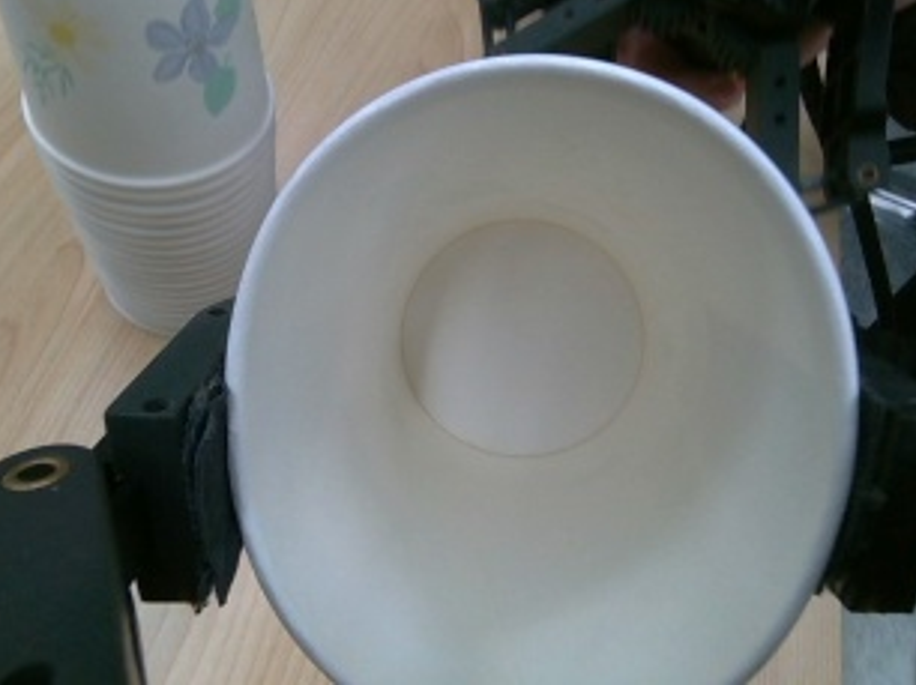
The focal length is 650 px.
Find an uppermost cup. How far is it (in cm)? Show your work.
Pixel: (133, 37)
Edges: (22, 71), (264, 71)
Span in pixels = 264 - 22 = 242 px
Real span ~ 6.1 cm
Depth = focal length * real span / span in pixels = 650 * 6.1 / 242 = 16.4 cm
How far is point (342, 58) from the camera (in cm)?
35.6
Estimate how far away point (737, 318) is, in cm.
8.6
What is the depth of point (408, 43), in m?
0.371
